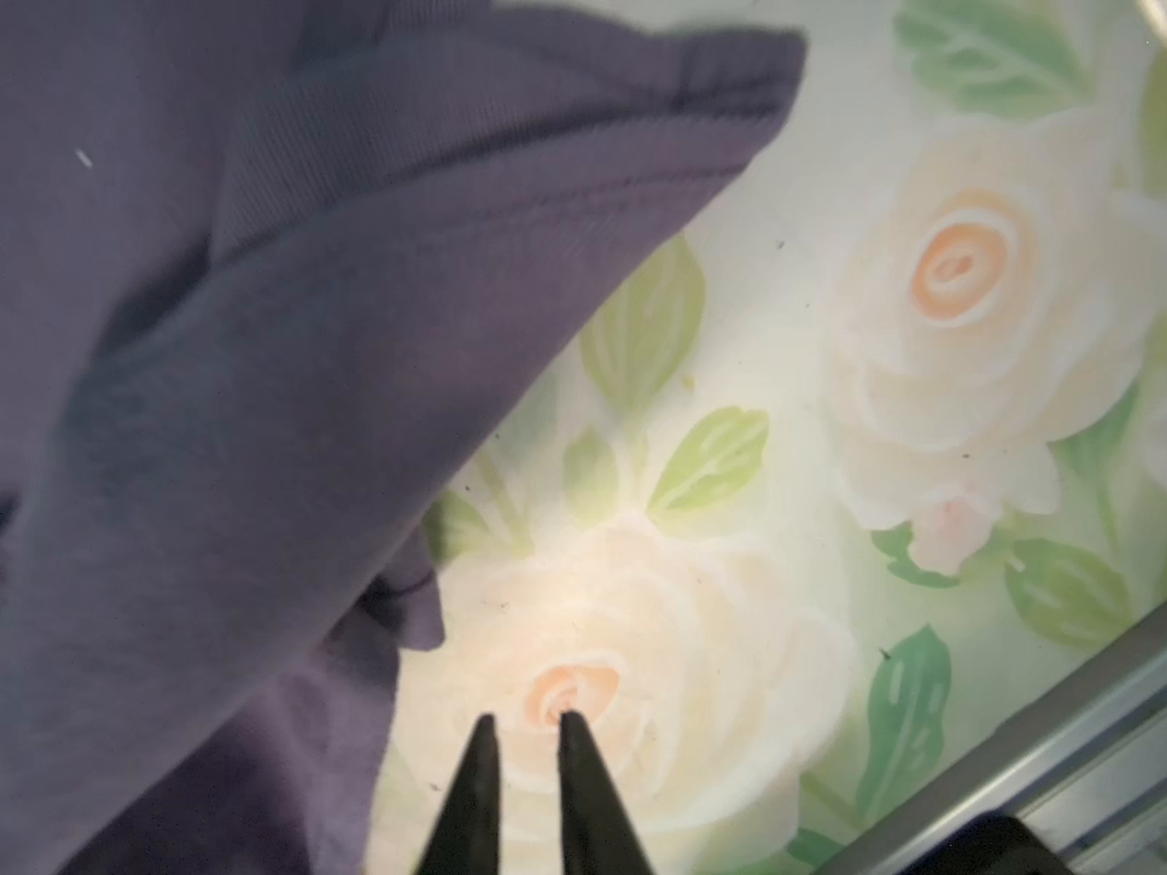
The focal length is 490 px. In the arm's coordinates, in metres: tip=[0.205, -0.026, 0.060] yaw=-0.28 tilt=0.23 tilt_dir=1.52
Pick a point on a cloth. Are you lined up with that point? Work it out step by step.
Cloth: at (72, 247)
Where the gripper would land: (523, 588)
Gap right in the image ≈ -0.107 m
Gap up in the image ≈ 0.087 m
Image right, in the arm's axes = (cos(yaw), sin(yaw)) = (cos(-0.28), sin(-0.28)) = (0.961, -0.276)
Image up, in the arm's axes = (-sin(yaw), cos(yaw)) = (0.276, 0.961)
Move = gap right · image right + gap up · image up = -0.107 · (0.961, -0.276) + 0.087 · (0.276, 0.961) = (-0.079, 0.113) m
Goal = tip + move = (0.205, -0.026) + (-0.079, 0.113) = (0.126, 0.087) m
Length of the move = √((-0.079)² + 0.113²) = 0.138 m
Lined up (within 0.02 m)? 0.138 ≥ 0.02, so no
